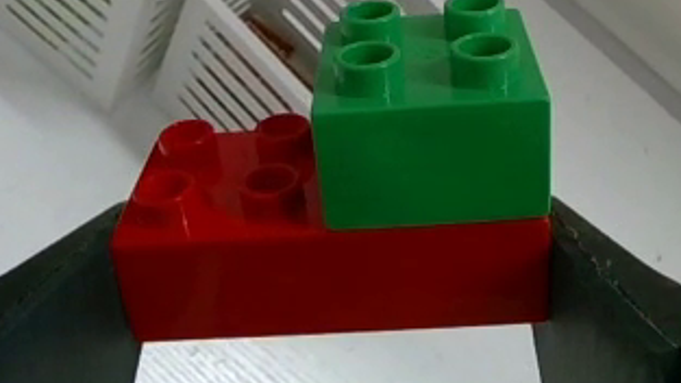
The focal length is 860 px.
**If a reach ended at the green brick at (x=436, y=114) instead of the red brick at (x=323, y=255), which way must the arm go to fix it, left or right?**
left

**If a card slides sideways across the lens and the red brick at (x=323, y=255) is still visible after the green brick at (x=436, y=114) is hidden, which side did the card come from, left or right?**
right

